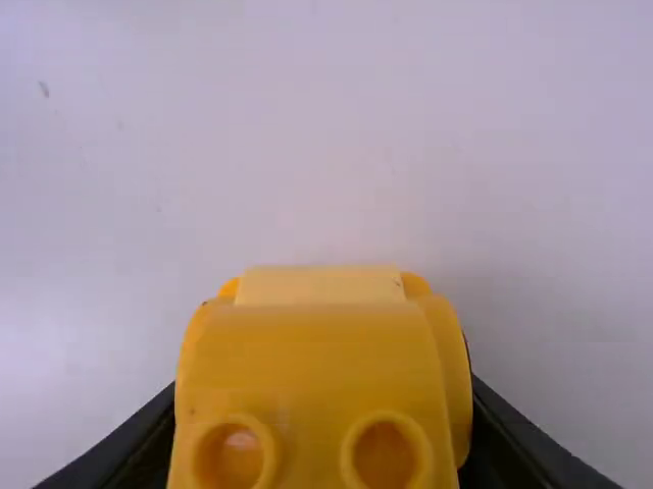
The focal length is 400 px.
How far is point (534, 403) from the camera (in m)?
0.098
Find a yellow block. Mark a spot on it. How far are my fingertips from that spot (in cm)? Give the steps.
Where the fingertips would meet: at (330, 395), depth: about 9.5 cm
Yellow block: at (316, 357), depth: about 6.2 cm
Forward = object depth - fingertip depth = 6.2 - 9.5 = -3.3 cm
Right of the fingertips: about -0.2 cm
Down from the fingertips: about -1.8 cm
Distance = sqrt(forward^2 + right^2 + down^2) = sqrt((-3.3)^2 + (-0.2)^2 + (-1.8)^2) = 3.8 cm
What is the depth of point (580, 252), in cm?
10.3
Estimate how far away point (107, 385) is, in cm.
12.1
